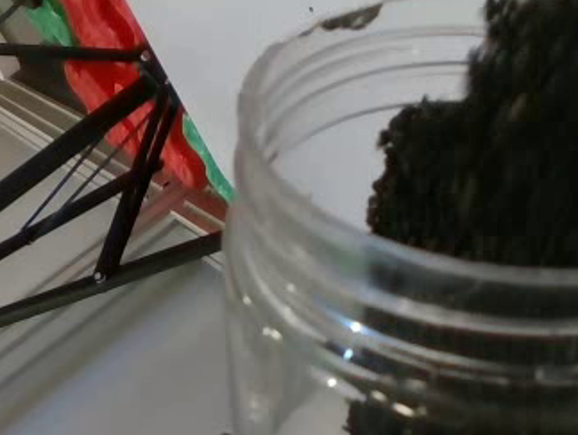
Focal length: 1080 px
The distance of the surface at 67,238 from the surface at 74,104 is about 344 millimeters.
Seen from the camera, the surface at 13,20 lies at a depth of 1232 millimeters.
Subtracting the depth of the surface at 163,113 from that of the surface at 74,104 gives 550 millimeters.
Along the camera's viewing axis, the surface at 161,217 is 1128 millimeters out.
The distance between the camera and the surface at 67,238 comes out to 1169 millimeters.
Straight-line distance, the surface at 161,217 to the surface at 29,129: 483 millimeters.
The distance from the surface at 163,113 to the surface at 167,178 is 249 millimeters.
